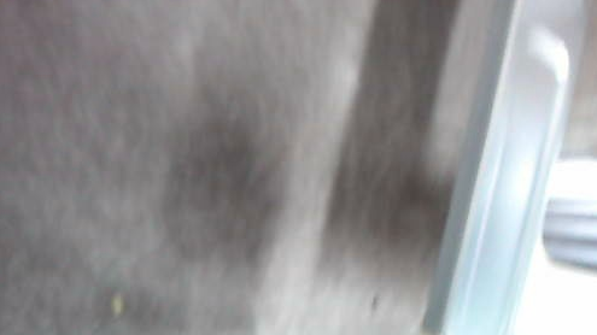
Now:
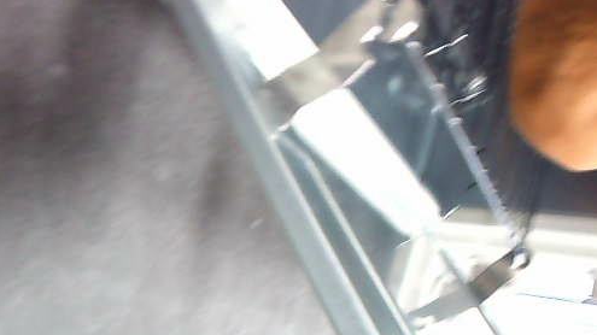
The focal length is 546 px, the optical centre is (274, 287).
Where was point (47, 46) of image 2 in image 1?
out of view
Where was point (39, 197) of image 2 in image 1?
[405, 59]
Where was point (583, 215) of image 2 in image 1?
out of view
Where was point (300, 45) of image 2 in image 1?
out of view
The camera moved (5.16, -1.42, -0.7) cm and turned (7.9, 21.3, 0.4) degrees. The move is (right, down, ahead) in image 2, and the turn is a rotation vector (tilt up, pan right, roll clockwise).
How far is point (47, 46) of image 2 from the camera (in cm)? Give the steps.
Match in image 1: out of view, so can't triangulate
Depth ≈ 17.3 cm
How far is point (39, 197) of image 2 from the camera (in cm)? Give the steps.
Match in image 1: (405, 59)
Lens distortion: small
With the camera's turn undone = (405, 59) rotated by (-7.9, -21.3, -0.4) degrees = (196, 147)
Shift in x = 196 - 39 = 157 px
Pixels from centre = 196 - 274 = -78 px
Depth = (focal length × move right - pixels from centre × move ahead) / shift = (546 × 5.16 - (-78) × (-0.7)) / 157 = (2817.36 - 54.6) / 157 = 2762.76 / 157 = 17.6 cm
